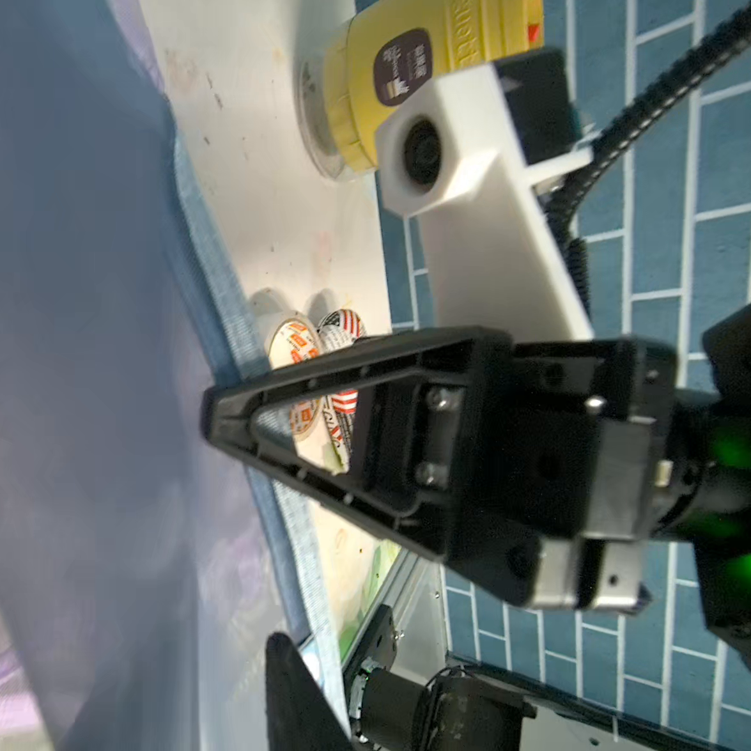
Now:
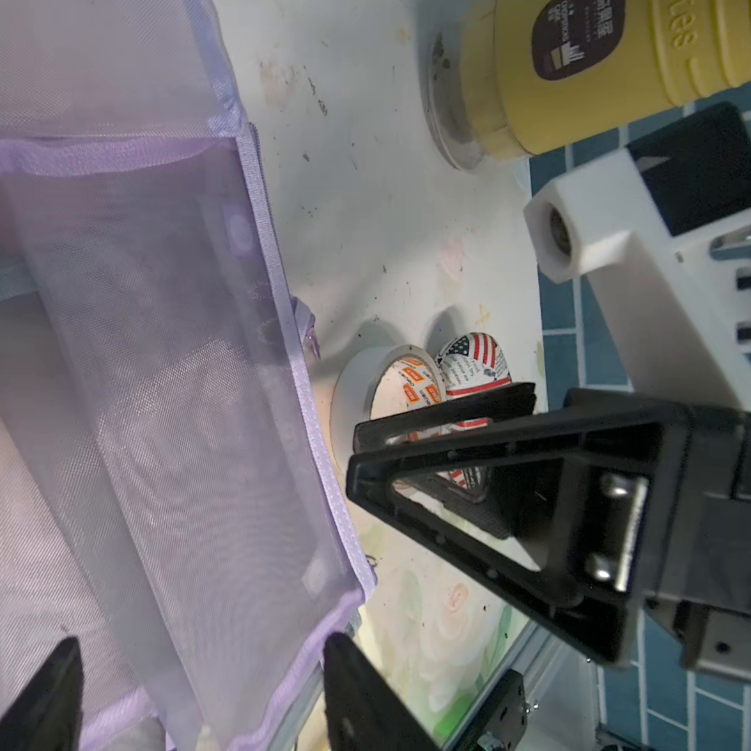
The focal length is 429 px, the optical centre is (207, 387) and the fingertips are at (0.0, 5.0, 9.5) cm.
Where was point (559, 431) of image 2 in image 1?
[401, 352]
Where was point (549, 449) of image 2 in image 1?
[393, 370]
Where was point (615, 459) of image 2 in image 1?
[442, 374]
